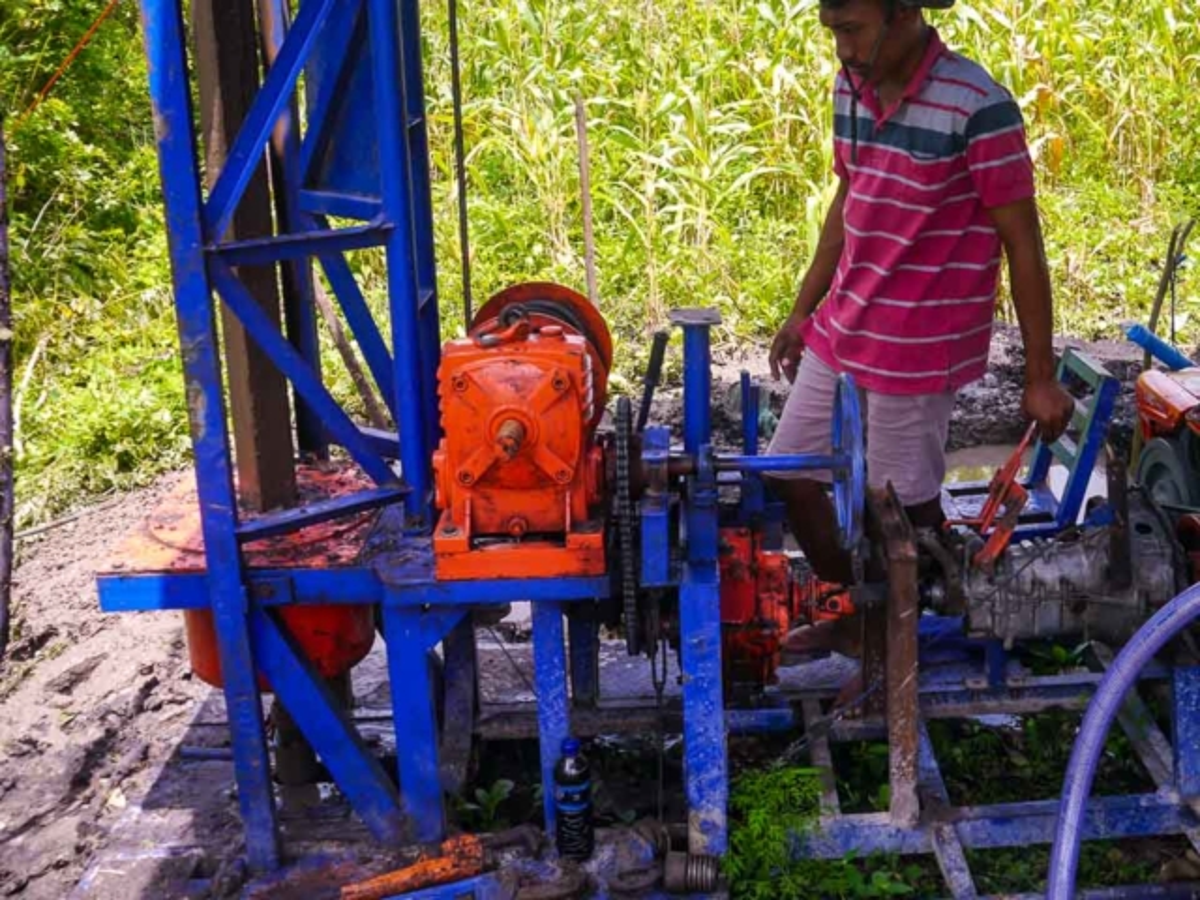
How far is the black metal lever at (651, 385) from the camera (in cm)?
364.3
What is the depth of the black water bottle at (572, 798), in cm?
352.3
